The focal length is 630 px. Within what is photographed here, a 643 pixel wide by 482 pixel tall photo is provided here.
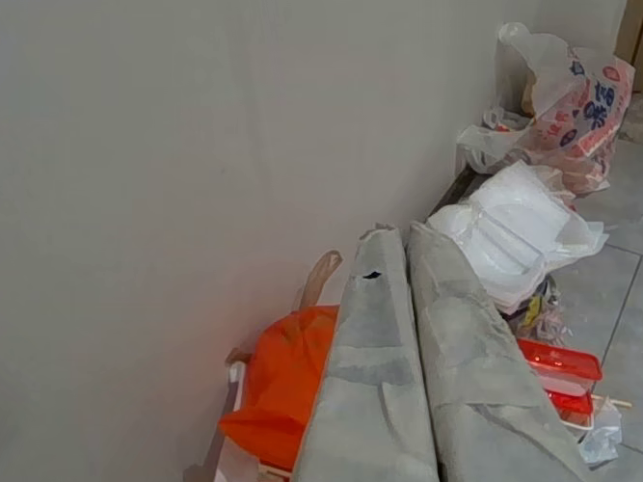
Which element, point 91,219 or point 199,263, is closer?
point 91,219

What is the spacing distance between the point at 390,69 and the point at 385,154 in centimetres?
12.4

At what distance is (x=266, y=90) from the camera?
620 mm

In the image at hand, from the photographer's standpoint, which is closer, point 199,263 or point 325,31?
point 199,263

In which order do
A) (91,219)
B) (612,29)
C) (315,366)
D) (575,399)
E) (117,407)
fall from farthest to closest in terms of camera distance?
1. (612,29)
2. (575,399)
3. (315,366)
4. (117,407)
5. (91,219)

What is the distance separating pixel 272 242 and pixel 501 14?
730mm

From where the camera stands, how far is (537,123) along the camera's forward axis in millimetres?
1174

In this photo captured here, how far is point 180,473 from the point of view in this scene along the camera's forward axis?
70.2 centimetres

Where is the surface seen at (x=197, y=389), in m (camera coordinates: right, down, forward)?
(-0.135, 0.163, 0.678)

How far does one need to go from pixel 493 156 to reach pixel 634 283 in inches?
13.53

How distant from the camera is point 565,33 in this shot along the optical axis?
4.416ft

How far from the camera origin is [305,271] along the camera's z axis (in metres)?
0.807

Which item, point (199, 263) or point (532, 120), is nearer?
point (199, 263)

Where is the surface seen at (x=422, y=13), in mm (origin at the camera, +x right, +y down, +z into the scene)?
(138, -310, 868)

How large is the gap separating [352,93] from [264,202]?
194 millimetres

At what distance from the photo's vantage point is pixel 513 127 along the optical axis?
1270 mm

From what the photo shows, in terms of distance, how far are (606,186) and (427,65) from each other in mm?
559

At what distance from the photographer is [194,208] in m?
0.583

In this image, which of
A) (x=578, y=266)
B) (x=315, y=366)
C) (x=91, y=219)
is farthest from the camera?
(x=578, y=266)

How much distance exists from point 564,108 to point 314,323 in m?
0.755

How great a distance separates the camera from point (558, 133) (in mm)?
1190

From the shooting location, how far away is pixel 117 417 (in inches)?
22.80

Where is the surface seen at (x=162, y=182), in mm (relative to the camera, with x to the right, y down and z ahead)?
(-134, -48, 537)
